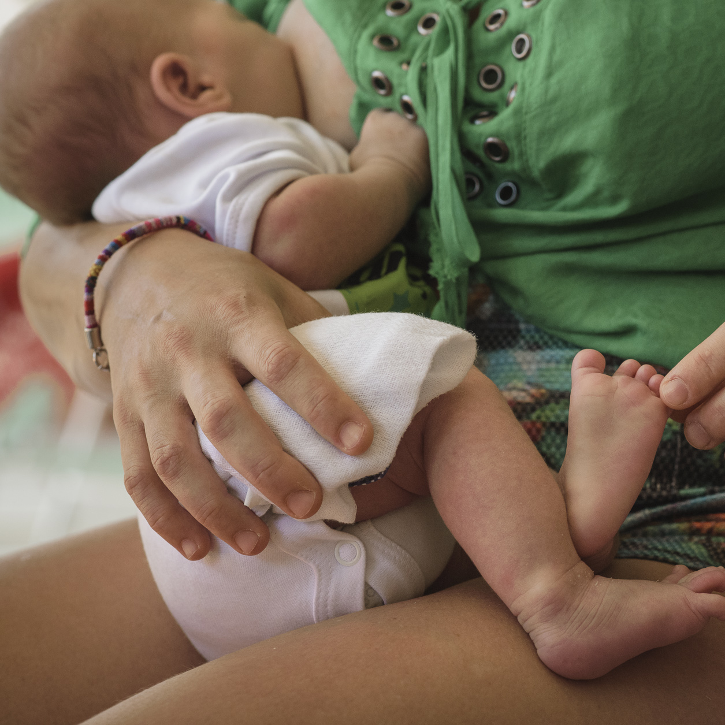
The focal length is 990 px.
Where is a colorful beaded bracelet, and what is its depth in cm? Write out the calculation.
Position in the image: (103, 261)
Edge pixels: (84, 334), (171, 215)
Apparent size = sqrt((171 - 84)^2 + (334 - 215)^2) = 147 px
Actual size: about 7.0 cm
Distance = focal length * actual size / apparent size = 990 * 7.0 / 147 = 47.1 cm
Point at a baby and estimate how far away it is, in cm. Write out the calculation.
Position in the image: (315, 223)
Edge pixels: (43, 4), (646, 649)
Apparent size = sqrt((646 - 43)^2 + (649 - 4)^2) = 883 px
Actual size: about 42.3 cm
Distance = focal length * actual size / apparent size = 990 * 42.3 / 883 = 47.4 cm
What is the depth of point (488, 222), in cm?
51.6
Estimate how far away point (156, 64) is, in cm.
54.8
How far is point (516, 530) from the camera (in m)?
0.39
